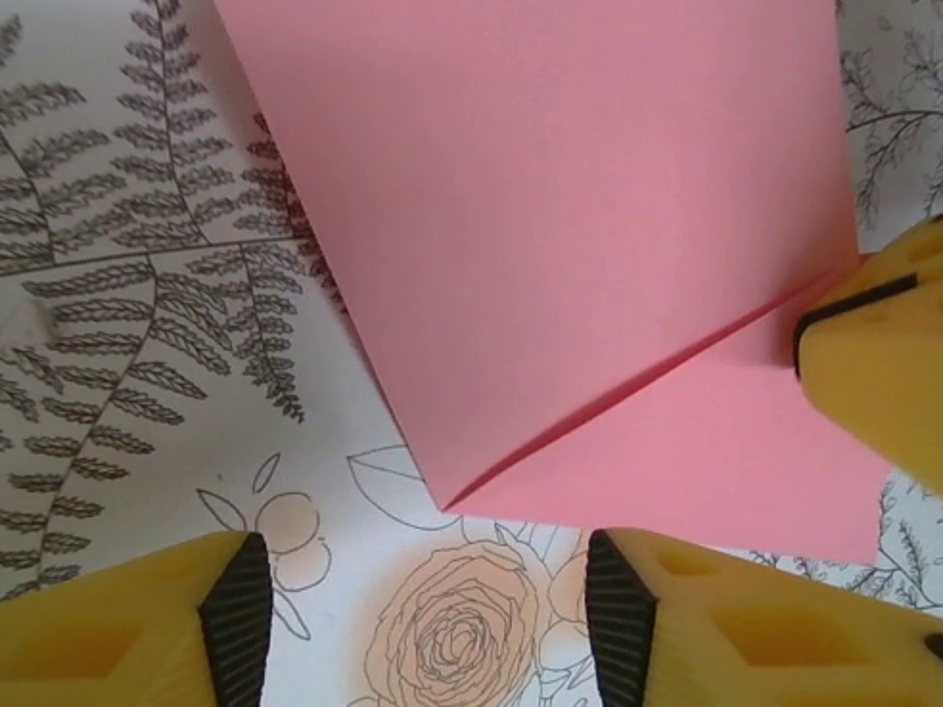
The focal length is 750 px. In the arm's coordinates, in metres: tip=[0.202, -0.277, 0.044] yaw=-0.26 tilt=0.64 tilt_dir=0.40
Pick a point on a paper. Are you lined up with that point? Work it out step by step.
Paper: at (543, 68)
Going straight down, the gripper lands at: (327, 489)
Offset right in the image: about 0.027 m
Offset up in the image: about 0.065 m
Image right, in the arm's axes = (cos(yaw), sin(yaw)) = (cos(-0.26), sin(-0.26)) = (0.966, -0.257)
Image up, in the arm's axes = (-sin(yaw), cos(yaw)) = (0.257, 0.966)
Move = offset right * image right + offset up * image up = 0.027 * (0.966, -0.257) + 0.065 * (0.257, 0.966) = (0.043, 0.056) m
New position = tip + move = (0.202, -0.277) + (0.043, 0.056) = (0.245, -0.221) m
Distance to move = sqrt(0.043^2 + 0.056^2) = 0.071 m
Lined up (within 0.02 m)? 0.071 >= 0.02, so no
